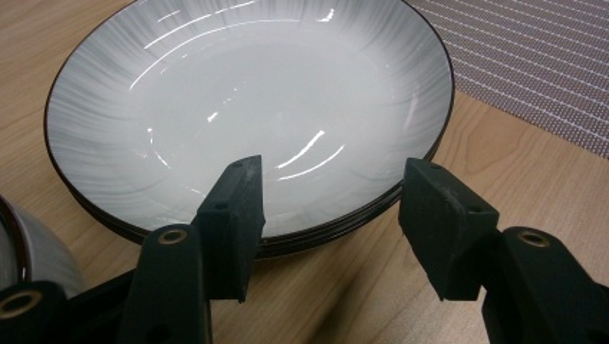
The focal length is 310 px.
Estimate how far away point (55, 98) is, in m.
0.136
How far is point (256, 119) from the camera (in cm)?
16.2
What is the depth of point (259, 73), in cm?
18.0
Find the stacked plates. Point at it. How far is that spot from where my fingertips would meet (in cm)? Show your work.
Where the fingertips would meet: at (331, 193), depth: about 11.4 cm
Stacked plates: at (244, 108), depth: about 16.7 cm
Forward = object depth - fingertip depth = 16.7 - 11.4 = 5.3 cm
Right of the fingertips: about -4.1 cm
Down from the fingertips: about -4.2 cm
Distance = sqrt(forward^2 + right^2 + down^2) = sqrt(5.3^2 + (-4.1)^2 + (-4.2)^2) = 7.9 cm
